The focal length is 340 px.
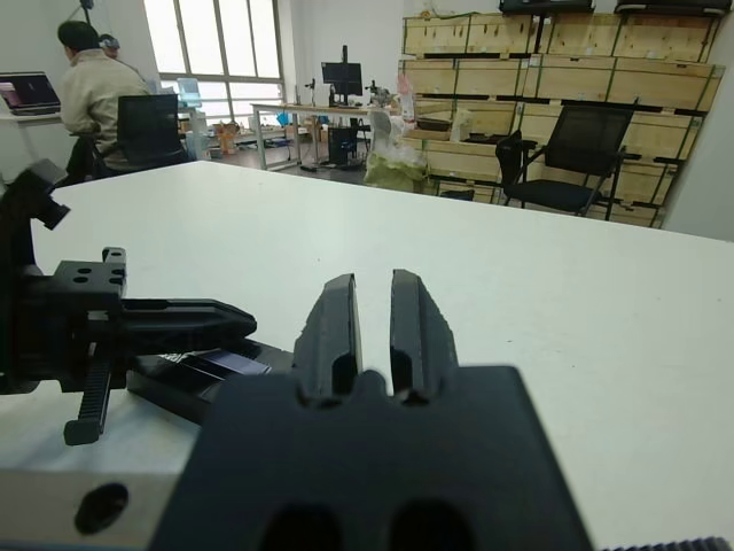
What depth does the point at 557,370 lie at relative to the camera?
10.12 inches

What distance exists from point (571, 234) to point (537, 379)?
363 mm

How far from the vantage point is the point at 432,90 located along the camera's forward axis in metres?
2.79

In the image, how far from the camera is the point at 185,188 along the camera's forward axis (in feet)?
2.28

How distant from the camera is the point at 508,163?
2170mm

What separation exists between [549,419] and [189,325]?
8.99 inches

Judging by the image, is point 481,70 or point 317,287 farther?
point 481,70

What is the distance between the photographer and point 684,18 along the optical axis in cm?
191.2

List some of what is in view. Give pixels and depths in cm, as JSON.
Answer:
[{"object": "seated person", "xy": [96, 92], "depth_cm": 177.6}, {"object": "lid", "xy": [219, 365], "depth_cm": 21.6}]

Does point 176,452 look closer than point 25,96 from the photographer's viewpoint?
Yes

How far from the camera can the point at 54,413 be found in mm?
204

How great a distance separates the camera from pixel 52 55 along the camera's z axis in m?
2.52

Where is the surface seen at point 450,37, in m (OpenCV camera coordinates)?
(0.547, -1.981, 2.605)

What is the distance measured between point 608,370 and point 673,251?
0.34 m

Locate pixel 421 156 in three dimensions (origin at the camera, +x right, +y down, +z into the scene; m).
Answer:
(0.337, -1.098, 2.707)

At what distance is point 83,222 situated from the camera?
0.51 m

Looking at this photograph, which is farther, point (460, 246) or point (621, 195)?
point (621, 195)

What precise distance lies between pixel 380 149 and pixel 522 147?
1118 mm
